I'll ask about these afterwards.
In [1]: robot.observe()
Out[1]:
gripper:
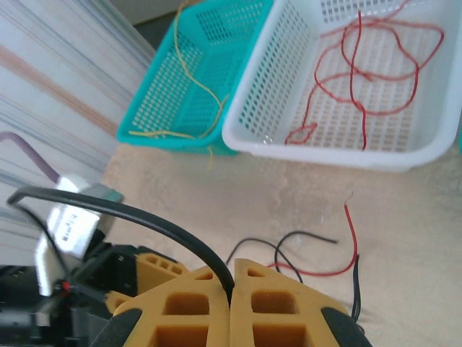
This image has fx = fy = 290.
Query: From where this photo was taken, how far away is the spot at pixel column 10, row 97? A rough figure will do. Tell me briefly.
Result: Roughly 61 centimetres from the viewpoint.
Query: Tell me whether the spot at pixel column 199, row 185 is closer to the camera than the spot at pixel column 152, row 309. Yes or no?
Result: no
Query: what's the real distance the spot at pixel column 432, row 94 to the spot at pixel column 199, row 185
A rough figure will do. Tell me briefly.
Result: It's about 38 centimetres.
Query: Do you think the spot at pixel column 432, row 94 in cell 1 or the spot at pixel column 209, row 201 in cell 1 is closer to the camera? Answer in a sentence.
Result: The spot at pixel column 432, row 94 in cell 1 is nearer.
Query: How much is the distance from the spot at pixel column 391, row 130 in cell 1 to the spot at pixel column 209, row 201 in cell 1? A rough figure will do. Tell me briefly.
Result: The distance is about 30 centimetres.
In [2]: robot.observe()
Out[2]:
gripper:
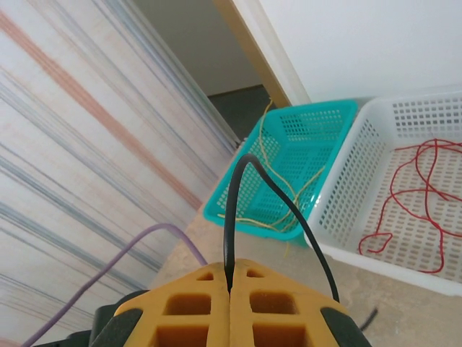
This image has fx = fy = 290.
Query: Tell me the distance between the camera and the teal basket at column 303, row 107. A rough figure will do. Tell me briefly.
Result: Maybe 70 centimetres.
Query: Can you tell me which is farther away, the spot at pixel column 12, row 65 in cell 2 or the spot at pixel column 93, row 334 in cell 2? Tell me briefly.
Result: The spot at pixel column 12, row 65 in cell 2.
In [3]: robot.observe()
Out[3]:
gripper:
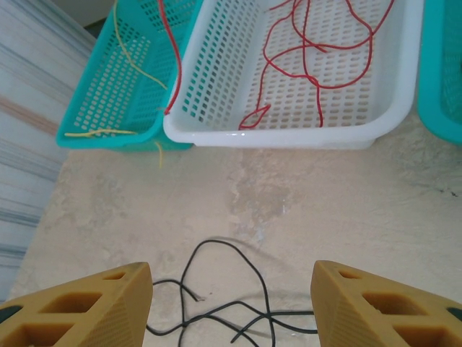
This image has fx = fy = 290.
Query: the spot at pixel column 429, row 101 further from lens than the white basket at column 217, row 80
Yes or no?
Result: no
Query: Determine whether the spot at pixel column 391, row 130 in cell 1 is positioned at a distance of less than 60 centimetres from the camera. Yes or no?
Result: yes
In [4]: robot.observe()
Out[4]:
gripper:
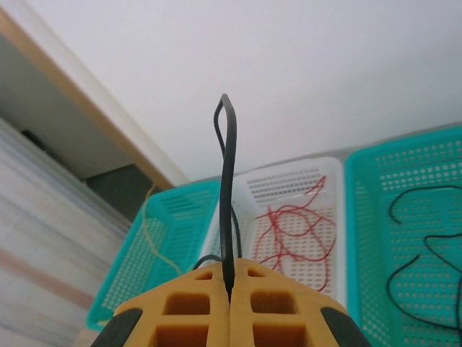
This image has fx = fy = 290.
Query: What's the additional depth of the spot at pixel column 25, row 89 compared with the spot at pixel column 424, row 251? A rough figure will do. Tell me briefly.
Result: My estimate is 229 centimetres.
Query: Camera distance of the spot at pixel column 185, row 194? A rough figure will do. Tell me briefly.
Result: Maybe 75 centimetres.
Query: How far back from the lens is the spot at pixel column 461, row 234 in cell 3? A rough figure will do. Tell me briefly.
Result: 25 centimetres or so.
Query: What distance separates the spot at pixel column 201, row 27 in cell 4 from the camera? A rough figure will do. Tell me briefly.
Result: It's about 49 centimetres away.
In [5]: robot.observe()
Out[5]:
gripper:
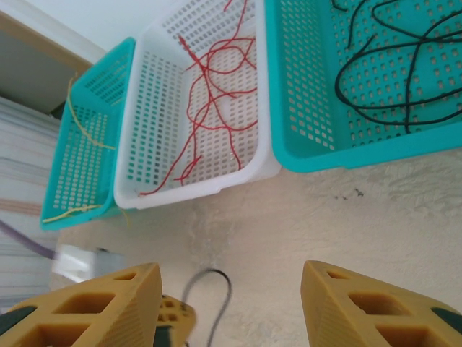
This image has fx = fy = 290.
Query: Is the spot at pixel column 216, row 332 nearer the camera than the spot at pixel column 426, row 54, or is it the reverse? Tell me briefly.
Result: Looks like the spot at pixel column 426, row 54.
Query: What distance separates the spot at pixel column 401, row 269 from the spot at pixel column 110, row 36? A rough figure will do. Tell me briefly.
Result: That's roughly 70 centimetres.
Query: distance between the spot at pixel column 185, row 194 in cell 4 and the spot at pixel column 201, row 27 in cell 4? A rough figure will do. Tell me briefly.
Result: approx 41 centimetres
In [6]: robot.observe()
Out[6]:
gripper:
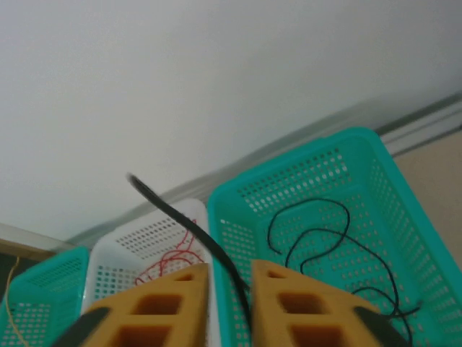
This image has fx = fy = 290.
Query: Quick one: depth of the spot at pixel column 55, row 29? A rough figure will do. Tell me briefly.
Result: The depth is 29 centimetres.
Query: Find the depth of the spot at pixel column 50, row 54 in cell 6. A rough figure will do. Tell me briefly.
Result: It's about 31 centimetres away.
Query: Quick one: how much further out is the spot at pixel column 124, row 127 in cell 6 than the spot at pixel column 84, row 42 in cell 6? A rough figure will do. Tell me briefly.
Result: Just about 11 centimetres.
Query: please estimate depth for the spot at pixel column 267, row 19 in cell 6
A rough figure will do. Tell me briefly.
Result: About 31 centimetres.
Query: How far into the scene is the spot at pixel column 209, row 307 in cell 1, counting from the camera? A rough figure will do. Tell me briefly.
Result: Depth: 7 centimetres.
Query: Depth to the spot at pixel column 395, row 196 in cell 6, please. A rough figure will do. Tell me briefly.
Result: It's about 33 centimetres away.
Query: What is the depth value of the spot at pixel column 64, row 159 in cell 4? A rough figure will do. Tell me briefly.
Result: I'd estimate 352 centimetres.
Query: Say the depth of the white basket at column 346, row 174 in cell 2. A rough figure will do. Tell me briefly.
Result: Its depth is about 52 centimetres.
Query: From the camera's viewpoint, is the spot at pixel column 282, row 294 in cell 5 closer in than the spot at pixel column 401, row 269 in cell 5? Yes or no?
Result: no
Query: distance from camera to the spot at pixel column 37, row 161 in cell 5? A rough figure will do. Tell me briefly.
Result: I'd say 80 centimetres.
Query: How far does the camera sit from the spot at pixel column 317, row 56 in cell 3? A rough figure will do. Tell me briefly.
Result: Around 39 centimetres.
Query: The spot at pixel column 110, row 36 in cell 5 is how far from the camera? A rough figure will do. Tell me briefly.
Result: It's about 64 centimetres away.
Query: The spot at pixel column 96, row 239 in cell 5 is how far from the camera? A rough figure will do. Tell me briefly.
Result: Approximately 62 centimetres.
